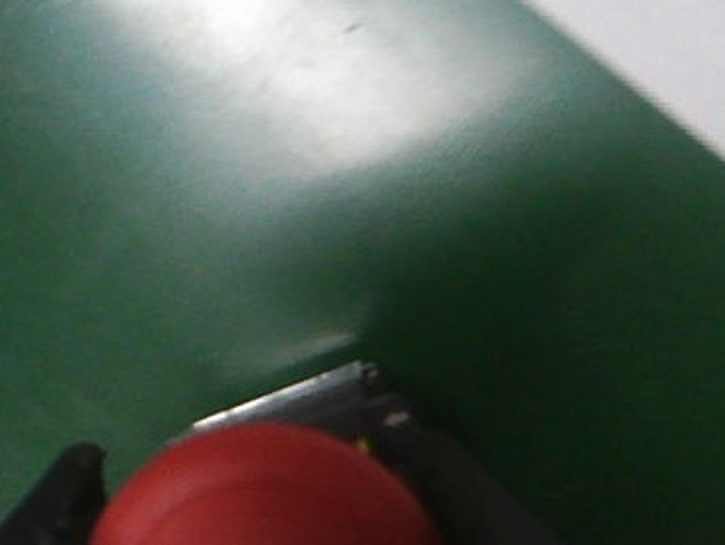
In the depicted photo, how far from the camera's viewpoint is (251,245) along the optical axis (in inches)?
7.21

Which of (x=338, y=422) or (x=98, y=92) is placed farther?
(x=98, y=92)

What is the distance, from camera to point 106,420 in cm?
18.7

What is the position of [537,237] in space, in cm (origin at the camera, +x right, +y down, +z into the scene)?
(3.1, -0.6, 18.1)

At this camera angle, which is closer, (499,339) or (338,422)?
(338,422)

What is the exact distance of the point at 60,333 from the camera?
18.6 cm

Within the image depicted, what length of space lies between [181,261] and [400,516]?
10.4 centimetres

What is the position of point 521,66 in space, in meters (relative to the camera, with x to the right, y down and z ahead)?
(0.028, -0.037, 0.178)

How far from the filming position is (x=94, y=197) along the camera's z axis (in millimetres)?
184

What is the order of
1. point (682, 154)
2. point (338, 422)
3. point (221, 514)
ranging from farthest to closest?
point (682, 154) → point (338, 422) → point (221, 514)

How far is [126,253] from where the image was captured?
0.184m

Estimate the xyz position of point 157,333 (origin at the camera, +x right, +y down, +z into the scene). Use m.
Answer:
(-0.039, 0.012, 0.185)

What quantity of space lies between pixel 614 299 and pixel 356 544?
106 mm

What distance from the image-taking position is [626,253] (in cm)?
18.0

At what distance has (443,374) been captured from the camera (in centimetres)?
18.4

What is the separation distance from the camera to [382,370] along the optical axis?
7.24 inches

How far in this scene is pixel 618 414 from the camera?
0.599ft

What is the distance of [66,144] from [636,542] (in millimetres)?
128

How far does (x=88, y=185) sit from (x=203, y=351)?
0.128 feet

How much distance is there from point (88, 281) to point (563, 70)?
9.6cm

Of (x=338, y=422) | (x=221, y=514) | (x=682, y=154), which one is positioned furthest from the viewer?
(x=682, y=154)

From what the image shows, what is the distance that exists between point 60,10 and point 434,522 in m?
0.130

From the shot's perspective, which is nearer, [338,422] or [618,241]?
[338,422]
